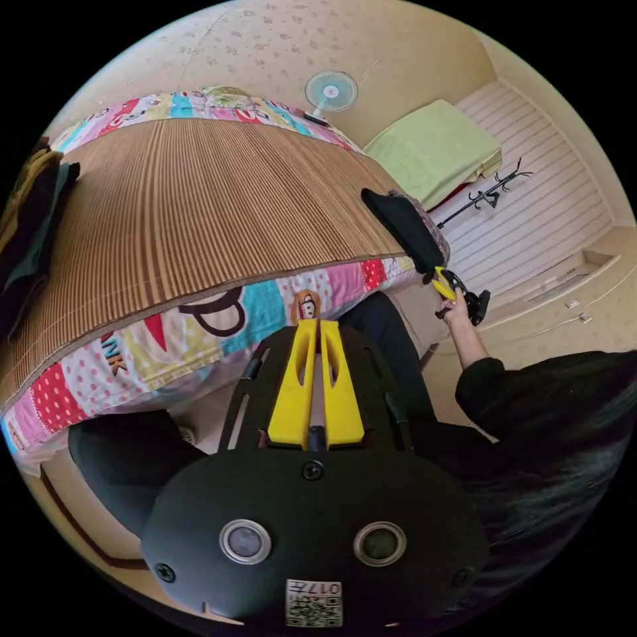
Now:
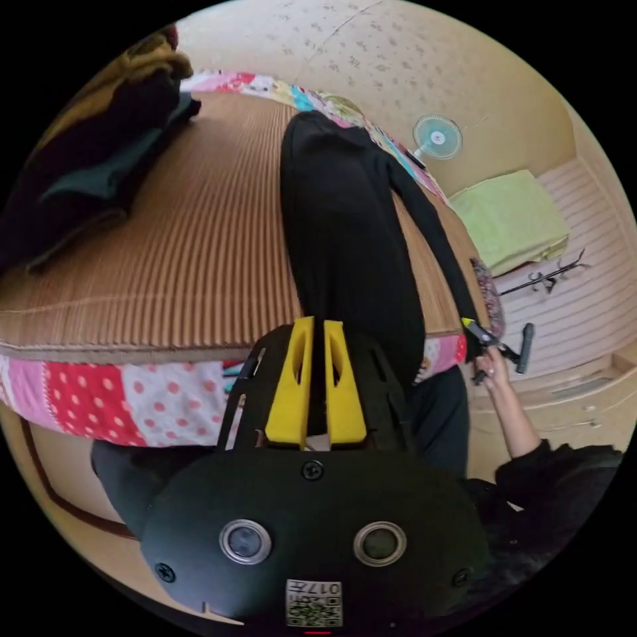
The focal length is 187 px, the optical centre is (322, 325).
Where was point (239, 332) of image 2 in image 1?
[108, 312]
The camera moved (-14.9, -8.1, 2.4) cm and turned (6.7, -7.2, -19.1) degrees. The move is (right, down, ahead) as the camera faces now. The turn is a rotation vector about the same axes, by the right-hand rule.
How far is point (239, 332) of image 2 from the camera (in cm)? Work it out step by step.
Match in image 1: (108, 312)
Lens distortion: too large to triangulate
Estimated depth: about 13.9 cm
